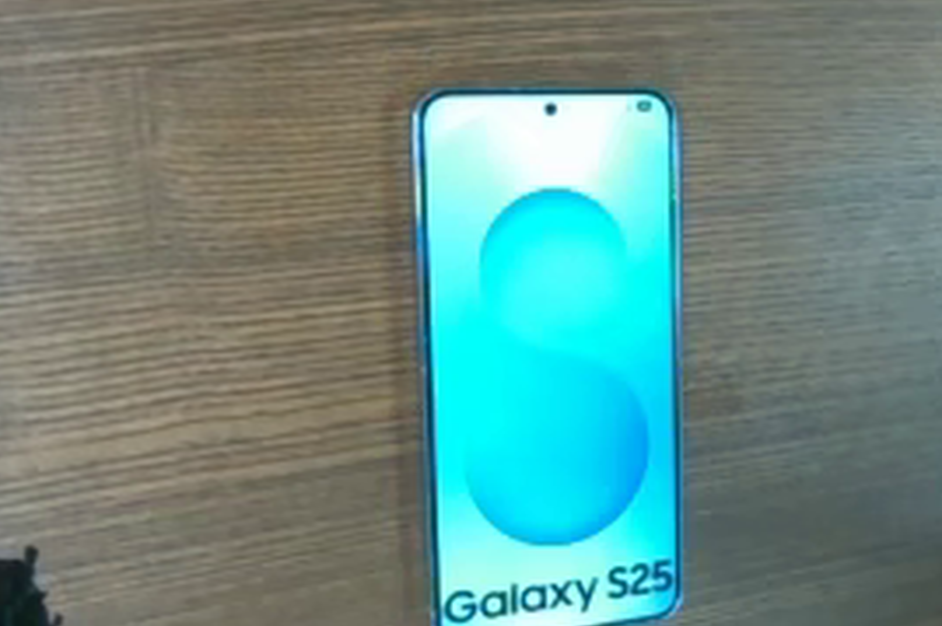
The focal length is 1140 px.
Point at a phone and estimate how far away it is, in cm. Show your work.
Position in the image: (541, 162)
Edge pixels: (429, 371), (677, 362)
Size in the image = sqrt((677 - 429)^2 + (371 - 362)^2) = 248 px
True size ≈ 6.8 cm
Distance from the camera = focal length * true size / size in the image = 1140 * 6.8 / 248 = 31.3 cm
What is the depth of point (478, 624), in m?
0.297
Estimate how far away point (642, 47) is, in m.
0.313
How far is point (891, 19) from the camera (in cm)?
34.0
